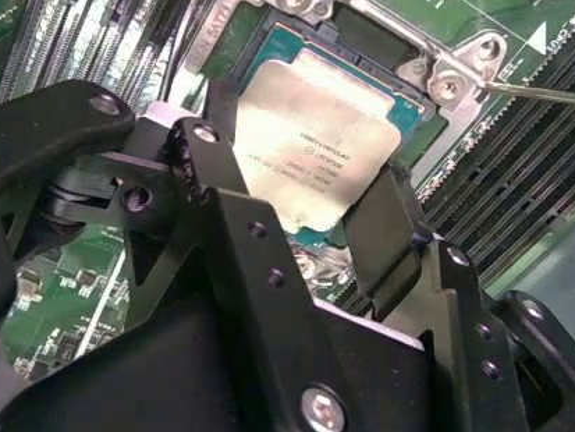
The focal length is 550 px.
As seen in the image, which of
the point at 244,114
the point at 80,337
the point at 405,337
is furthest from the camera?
the point at 80,337

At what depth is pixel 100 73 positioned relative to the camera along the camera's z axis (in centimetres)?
14.0

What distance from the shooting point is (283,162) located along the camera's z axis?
0.477 ft

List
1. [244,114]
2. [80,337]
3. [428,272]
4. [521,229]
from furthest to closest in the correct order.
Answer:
[80,337] → [521,229] → [244,114] → [428,272]

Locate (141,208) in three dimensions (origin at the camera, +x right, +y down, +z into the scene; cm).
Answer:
(-2.8, -0.2, 10.5)

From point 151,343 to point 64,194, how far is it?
4.1 cm

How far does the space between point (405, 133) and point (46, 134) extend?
96 millimetres

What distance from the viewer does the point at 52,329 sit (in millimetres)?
198

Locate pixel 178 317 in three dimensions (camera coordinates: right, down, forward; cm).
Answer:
(-1.5, 1.4, 7.5)

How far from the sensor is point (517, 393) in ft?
0.285

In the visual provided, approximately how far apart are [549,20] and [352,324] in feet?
0.324

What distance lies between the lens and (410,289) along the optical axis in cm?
12.2

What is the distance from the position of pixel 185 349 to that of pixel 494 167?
0.397ft

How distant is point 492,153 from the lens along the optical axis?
15.8 cm

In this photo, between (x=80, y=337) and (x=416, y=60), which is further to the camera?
(x=80, y=337)

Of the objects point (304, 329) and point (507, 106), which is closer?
point (304, 329)

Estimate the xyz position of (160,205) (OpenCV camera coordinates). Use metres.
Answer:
(-0.024, -0.002, 0.106)

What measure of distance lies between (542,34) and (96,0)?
0.112 m

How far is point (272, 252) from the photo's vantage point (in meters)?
0.084

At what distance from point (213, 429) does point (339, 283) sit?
0.125 metres

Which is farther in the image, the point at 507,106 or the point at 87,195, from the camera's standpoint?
the point at 507,106

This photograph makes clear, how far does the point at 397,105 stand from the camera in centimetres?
14.4

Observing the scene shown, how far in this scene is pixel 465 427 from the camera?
7.5 cm
